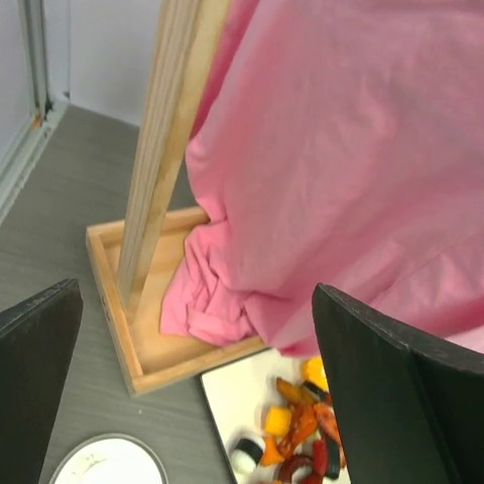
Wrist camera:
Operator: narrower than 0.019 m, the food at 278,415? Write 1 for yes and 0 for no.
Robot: 0
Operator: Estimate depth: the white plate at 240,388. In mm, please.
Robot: 539 mm
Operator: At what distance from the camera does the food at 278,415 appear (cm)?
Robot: 51 cm
